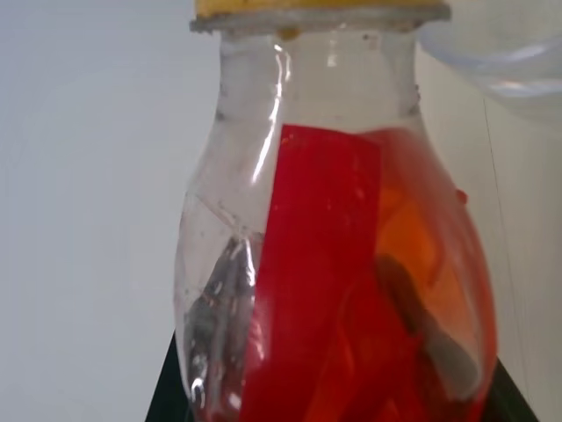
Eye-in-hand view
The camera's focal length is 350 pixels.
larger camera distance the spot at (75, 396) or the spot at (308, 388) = spot at (75, 396)
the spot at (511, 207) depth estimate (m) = 0.217
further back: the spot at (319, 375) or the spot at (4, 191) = spot at (4, 191)
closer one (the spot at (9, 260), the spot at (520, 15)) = spot at (520, 15)
